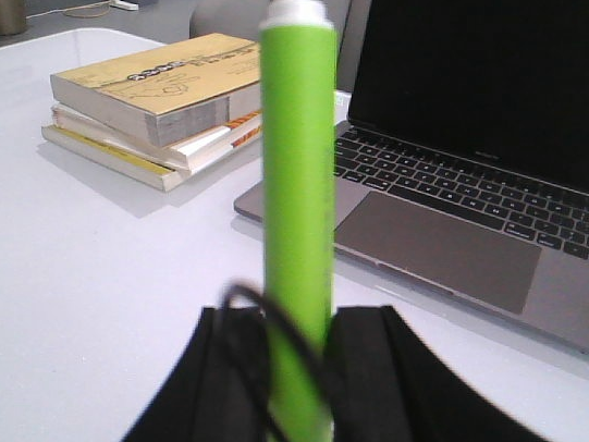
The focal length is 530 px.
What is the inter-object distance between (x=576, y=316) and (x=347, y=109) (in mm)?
315

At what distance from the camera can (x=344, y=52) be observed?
95.4 centimetres

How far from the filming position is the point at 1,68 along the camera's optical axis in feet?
2.137

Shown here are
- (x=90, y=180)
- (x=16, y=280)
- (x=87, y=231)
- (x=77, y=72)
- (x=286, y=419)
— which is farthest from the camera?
(x=77, y=72)

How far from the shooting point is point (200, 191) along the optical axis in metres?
0.451

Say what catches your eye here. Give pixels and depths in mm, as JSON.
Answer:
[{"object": "green marker", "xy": [298, 217], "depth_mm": 103}]

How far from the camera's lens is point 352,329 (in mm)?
105

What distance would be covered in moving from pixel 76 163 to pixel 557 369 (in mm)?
404

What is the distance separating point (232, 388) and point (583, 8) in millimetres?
476

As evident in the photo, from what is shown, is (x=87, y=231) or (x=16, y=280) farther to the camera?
(x=87, y=231)

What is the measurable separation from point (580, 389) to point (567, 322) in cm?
4.5

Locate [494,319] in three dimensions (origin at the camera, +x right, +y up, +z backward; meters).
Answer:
(0.129, -0.063, -0.350)

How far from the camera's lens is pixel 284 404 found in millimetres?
111

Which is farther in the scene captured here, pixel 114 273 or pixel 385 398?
pixel 114 273

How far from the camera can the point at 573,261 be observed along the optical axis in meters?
0.393

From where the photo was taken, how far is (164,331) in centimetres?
32.2

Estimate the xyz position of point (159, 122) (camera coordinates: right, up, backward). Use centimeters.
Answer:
(-10.5, 7.6, -41.3)

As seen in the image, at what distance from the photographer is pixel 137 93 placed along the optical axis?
446 mm
